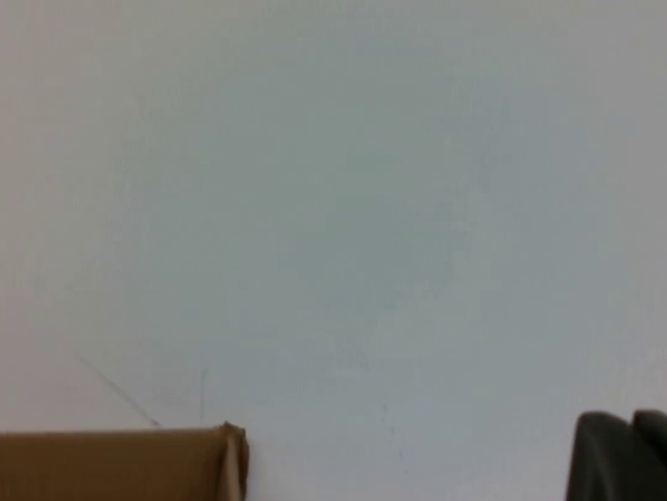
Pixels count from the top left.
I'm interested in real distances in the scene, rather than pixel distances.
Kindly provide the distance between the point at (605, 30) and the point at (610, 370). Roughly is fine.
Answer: 27 centimetres
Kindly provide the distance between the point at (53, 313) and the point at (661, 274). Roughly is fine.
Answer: 50 centimetres
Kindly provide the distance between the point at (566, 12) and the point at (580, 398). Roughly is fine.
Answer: 31 centimetres
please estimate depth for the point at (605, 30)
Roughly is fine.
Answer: 59 centimetres
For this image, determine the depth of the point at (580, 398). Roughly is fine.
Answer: 60 centimetres
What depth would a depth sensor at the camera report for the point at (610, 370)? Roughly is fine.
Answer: 60 centimetres
